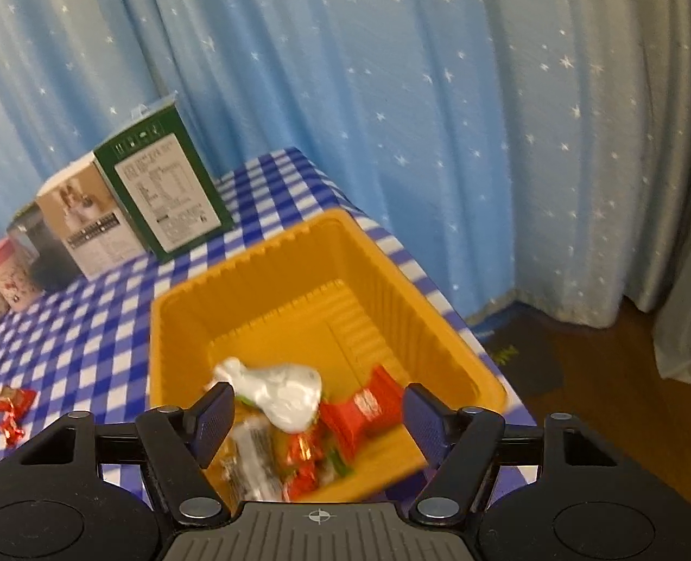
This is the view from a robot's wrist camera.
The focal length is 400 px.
Checking: how far is pixel (122, 139) from my camera right now, in inches? Roughly is fine. Say it as you would aloud.
Seventeen inches
Range to pixel (429, 70), in inches? Roughly is fine. Say it as you would aloud.
Twenty-nine inches
How far back from the lens is pixel (554, 147), in inches? Roughly is fine. Say it as you would aloud.
Thirty-one inches
